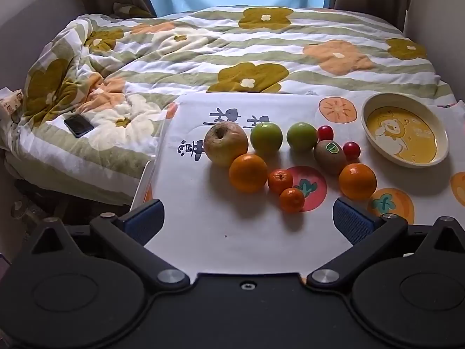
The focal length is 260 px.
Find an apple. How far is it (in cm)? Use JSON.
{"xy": [226, 141], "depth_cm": 40.6}
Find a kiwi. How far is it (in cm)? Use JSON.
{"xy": [329, 155], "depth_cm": 41.0}
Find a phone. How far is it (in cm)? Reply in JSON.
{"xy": [77, 124], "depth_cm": 82.4}
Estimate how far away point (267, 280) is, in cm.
6.2
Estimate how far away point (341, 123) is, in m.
0.505
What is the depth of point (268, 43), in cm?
109.6
